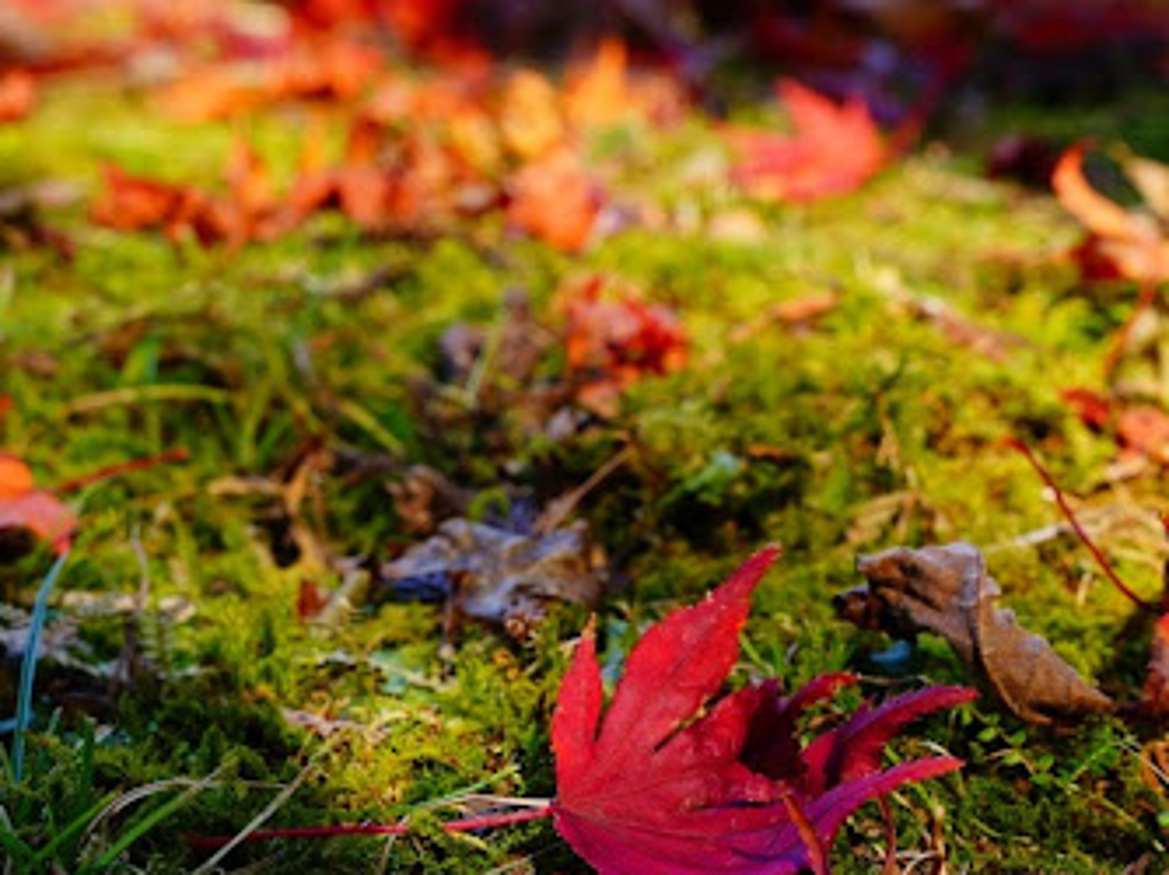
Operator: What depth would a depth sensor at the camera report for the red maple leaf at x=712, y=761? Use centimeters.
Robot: 28.6 cm.
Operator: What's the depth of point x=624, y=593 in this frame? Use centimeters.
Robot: 37.0 cm.
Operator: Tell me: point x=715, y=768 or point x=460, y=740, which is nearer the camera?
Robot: Point x=715, y=768.
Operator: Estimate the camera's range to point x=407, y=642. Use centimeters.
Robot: 36.2 cm.
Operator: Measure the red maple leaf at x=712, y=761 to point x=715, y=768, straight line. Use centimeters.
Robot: 0.1 cm.
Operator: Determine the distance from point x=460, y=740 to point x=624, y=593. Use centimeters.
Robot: 5.5 cm.
